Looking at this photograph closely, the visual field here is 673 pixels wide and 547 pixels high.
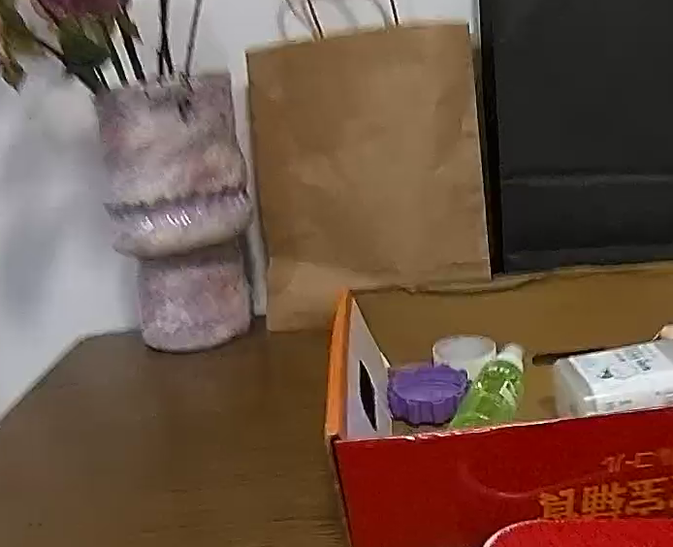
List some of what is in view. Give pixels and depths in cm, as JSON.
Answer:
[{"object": "brown paper bag", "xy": [371, 155], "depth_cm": 63.5}, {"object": "black paper bag", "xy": [631, 105], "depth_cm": 55.9}, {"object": "red cardboard box", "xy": [636, 483], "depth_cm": 29.9}]

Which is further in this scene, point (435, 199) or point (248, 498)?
point (435, 199)

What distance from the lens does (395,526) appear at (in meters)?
0.310

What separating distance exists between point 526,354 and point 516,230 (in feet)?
0.398

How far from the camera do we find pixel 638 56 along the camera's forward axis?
548 millimetres

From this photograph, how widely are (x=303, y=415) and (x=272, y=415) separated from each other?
2.2 centimetres

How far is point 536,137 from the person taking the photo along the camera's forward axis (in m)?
0.577

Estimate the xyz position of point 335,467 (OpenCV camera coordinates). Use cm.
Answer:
(-0.2, 8.3, 30.4)

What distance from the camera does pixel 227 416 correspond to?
506 millimetres

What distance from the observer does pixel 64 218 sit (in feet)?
2.455

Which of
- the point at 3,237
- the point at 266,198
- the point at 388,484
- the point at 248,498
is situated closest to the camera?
the point at 388,484

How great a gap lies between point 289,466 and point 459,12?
1.489 ft

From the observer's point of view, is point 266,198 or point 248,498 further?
point 266,198

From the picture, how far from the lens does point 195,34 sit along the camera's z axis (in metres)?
0.685

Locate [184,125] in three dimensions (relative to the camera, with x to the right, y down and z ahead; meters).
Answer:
(-0.129, -0.125, 0.592)

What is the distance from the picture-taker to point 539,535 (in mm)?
280

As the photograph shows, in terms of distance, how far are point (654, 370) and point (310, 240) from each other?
1.177 feet

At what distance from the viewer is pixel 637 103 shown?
1.829ft
